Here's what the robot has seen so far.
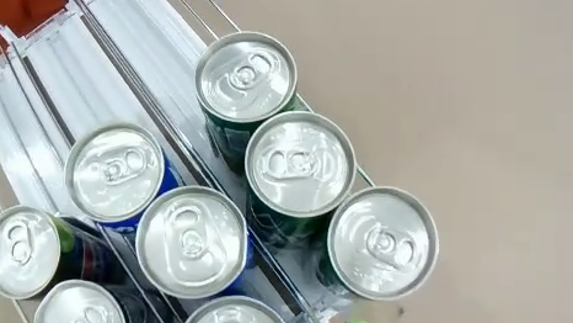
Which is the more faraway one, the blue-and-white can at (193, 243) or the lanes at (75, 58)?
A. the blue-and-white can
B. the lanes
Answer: B
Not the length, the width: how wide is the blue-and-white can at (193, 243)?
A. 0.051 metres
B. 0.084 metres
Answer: A
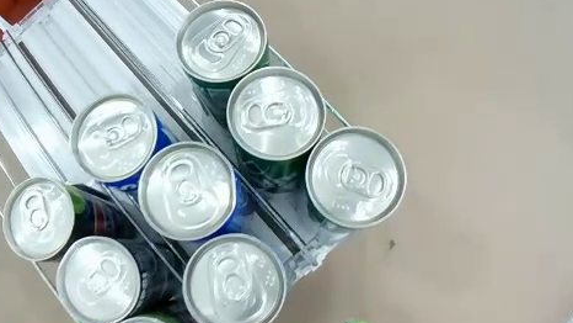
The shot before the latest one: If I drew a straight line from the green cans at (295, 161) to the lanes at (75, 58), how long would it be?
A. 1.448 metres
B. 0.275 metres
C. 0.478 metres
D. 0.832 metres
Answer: B
